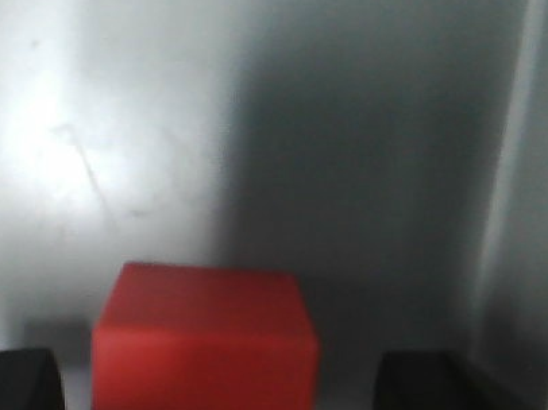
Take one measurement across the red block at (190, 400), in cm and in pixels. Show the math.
Physical size ≈ 3.3 cm
Endpoints: (93, 394), (310, 408)
Apparent size = sqrt((310 - 93)^2 + (408 - 394)^2) = 217 px
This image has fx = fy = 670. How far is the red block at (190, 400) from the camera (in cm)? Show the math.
Depth = focal length * physical size / apparent size = 670 * 3.3 / 217 = 10.2 cm
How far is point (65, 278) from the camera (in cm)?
14.3
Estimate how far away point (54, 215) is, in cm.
14.0
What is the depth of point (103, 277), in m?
0.142
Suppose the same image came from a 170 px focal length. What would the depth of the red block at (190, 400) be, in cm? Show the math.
Depth = focal length * physical size / apparent size = 170 * 3.3 / 217 = 2.6 cm
